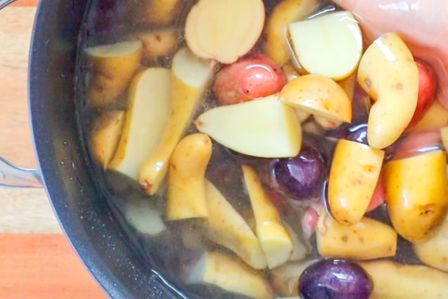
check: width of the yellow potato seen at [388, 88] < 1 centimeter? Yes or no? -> no
